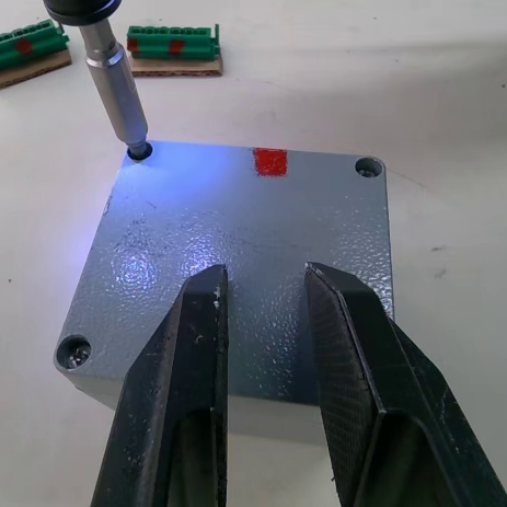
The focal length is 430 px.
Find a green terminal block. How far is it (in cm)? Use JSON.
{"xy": [148, 42], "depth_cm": 21.8}
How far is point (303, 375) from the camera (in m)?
0.092
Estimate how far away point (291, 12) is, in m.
0.252
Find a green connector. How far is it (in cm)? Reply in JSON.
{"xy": [9, 49], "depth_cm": 21.7}
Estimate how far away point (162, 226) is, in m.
0.112
